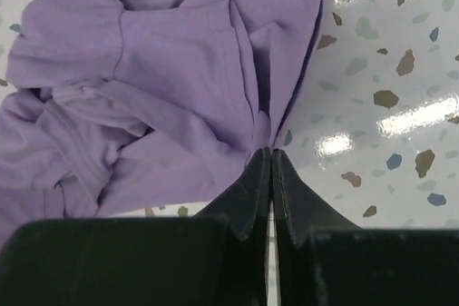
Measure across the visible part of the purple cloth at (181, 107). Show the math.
Actual size ≈ 27.0 cm
Edge pixels: (1, 107), (290, 107)
Size in pixels = 290 - 1 = 289 px
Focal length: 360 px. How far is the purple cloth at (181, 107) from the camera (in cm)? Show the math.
Distance = focal length * actual size / size in pixels = 360 * 27.0 / 289 = 33.6 cm
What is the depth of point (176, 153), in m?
0.333
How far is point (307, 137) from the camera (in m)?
0.331
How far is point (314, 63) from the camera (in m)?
0.316
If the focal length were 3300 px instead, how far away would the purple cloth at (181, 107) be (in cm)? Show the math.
Distance = focal length * actual size / size in pixels = 3300 * 27.0 / 289 = 308.3 cm
